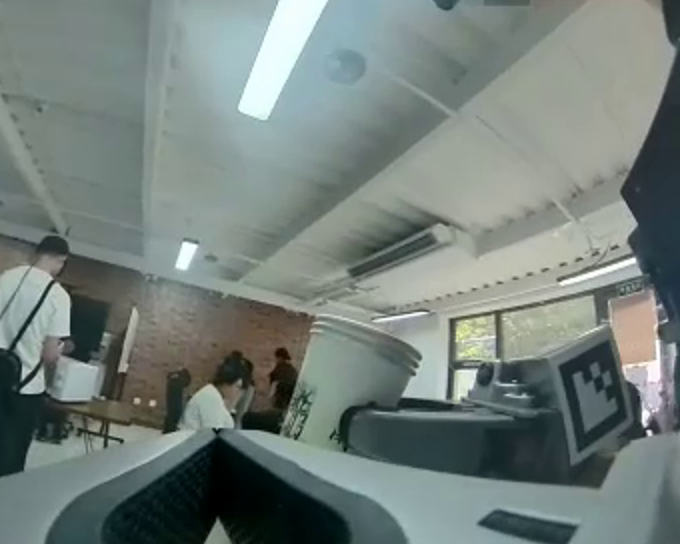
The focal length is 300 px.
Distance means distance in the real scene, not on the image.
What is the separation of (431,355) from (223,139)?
525.6cm

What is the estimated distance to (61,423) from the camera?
6.656 ft

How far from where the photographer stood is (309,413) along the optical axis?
0.172 m

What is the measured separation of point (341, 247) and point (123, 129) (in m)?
2.917

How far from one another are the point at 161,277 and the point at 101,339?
5.233 ft

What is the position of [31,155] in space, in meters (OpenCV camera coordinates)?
(-3.125, -1.336, 1.940)

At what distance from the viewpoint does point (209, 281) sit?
15.897 ft

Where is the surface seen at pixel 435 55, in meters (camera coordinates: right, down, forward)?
(0.635, -1.221, 1.631)

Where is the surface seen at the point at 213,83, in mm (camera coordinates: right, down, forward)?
(-747, -1281, 1691)

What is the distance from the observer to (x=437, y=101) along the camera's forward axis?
1684mm

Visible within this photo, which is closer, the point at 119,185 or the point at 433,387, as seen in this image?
the point at 119,185

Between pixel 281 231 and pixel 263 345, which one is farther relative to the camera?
pixel 263 345

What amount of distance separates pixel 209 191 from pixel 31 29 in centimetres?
216.0

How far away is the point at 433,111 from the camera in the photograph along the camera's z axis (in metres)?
1.957

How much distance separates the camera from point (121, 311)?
151.76 inches

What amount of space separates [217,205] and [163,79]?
1.818 m

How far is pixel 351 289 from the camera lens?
4.755 m

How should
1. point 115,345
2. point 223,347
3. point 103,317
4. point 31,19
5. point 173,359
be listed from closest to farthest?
point 31,19 → point 103,317 → point 115,345 → point 173,359 → point 223,347

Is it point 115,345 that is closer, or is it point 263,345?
point 115,345

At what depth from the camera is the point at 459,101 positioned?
175.3cm

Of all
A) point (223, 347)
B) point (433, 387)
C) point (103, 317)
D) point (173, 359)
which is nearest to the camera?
point (103, 317)

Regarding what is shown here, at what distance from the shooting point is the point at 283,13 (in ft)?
3.275

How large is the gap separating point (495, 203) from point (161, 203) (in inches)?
140.65
